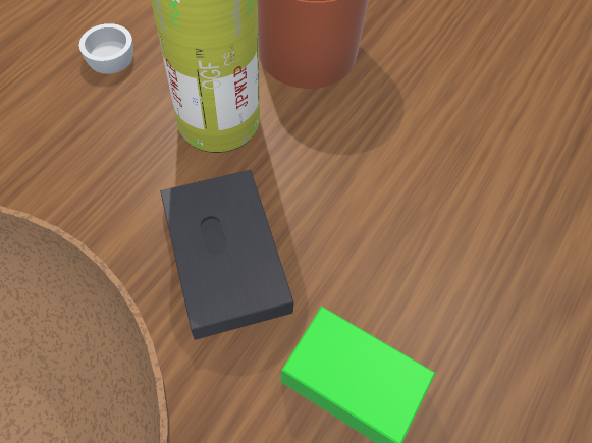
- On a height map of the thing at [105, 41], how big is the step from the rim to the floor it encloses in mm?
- 11 mm
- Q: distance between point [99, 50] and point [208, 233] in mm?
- 174 mm
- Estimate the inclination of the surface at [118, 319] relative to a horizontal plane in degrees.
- 67 degrees
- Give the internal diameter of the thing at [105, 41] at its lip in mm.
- 28 mm
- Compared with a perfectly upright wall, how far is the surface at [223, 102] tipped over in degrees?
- 0 degrees
